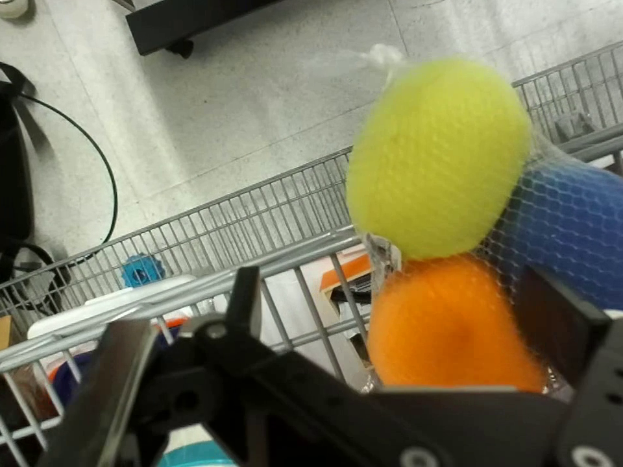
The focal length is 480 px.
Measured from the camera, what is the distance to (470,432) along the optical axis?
0.082 meters

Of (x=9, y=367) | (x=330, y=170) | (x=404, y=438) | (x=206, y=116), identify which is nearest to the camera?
(x=404, y=438)

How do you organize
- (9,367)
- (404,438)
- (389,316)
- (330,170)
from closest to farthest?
(404,438)
(389,316)
(9,367)
(330,170)

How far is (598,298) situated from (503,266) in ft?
0.108

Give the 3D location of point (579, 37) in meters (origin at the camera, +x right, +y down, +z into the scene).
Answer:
(0.480, -0.351, 0.860)

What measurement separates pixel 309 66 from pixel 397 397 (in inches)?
34.86

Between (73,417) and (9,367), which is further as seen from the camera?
(9,367)

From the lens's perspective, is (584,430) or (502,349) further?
(502,349)

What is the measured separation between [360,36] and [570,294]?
85.4 cm

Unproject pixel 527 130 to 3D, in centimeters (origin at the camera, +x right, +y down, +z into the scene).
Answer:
(8.1, -3.9, 18.0)

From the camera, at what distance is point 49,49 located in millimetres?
950

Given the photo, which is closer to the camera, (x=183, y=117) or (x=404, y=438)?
(x=404, y=438)

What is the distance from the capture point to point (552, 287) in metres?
0.141

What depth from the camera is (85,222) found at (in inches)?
40.56

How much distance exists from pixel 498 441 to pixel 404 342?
0.376 feet

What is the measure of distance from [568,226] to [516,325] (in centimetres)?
4.3

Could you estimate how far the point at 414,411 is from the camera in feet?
0.286

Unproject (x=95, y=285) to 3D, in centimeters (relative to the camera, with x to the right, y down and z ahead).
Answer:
(-47.2, 11.4, 103.7)

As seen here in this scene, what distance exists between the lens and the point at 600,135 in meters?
0.245

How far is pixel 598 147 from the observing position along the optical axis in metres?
0.227

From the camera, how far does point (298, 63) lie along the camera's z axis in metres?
0.917

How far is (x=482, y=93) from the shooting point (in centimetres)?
17.4

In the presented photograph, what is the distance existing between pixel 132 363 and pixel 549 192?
5.99 inches
